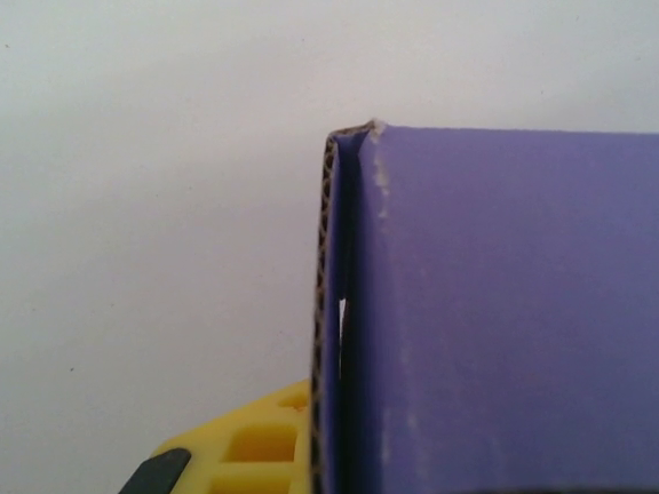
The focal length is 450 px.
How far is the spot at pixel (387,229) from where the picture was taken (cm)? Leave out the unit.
7.0
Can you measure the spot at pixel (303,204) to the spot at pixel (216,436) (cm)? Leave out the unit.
9.6
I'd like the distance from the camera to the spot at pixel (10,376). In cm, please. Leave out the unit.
12.6
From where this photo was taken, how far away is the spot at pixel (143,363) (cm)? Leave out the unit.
12.9
